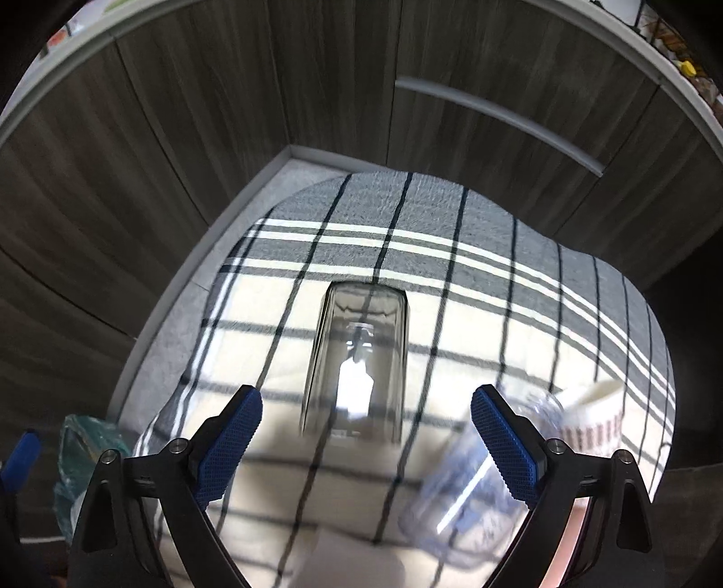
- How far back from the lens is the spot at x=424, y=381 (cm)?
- 20.5 centimeters.
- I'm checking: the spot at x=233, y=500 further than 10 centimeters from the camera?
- Yes.
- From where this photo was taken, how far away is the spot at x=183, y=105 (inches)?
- 16.0 inches.
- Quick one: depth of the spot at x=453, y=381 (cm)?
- 20.5 centimeters.
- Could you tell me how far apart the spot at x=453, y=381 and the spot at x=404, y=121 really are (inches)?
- 28.8 inches.
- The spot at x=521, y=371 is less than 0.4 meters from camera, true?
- Yes.
